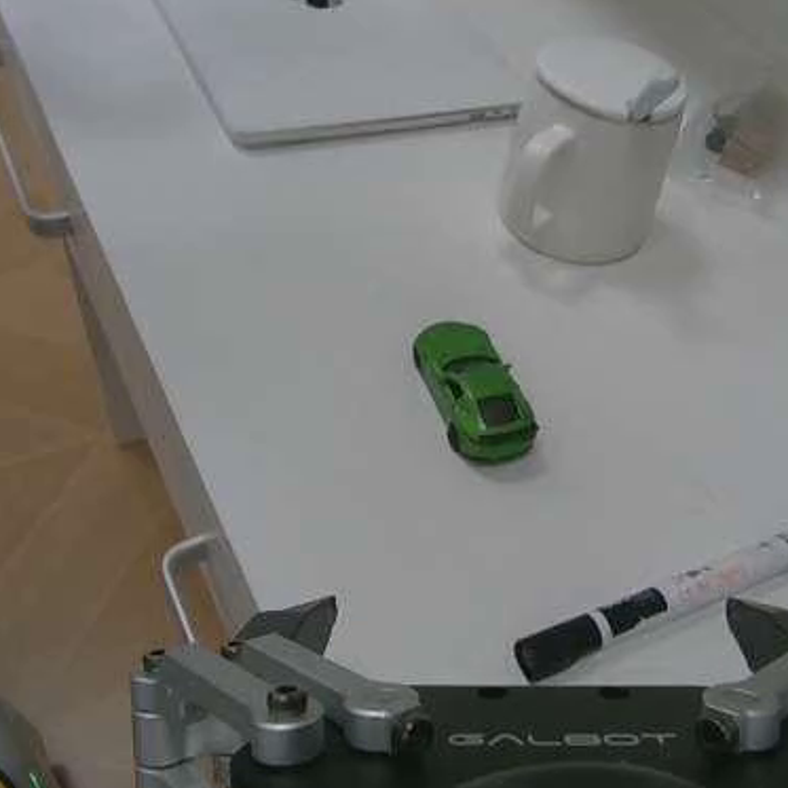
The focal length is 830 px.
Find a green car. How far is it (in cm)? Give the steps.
Position in the image: (476, 391)
Edges: (436, 408), (512, 375)
Size in pixels = √((512 − 436)² + (408 − 375)²) = 83 px
Actual size ≈ 3.8 cm
Distance = focal length × actual size ÷ size in pixels = 830 × 3.8 ÷ 83 = 38.0 cm
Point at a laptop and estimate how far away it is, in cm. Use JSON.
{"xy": [324, 39], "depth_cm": 56.6}
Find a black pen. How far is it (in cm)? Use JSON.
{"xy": [662, 603], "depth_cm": 33.3}
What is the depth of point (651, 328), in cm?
45.6
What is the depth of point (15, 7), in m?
0.539
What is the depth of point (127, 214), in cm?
43.5
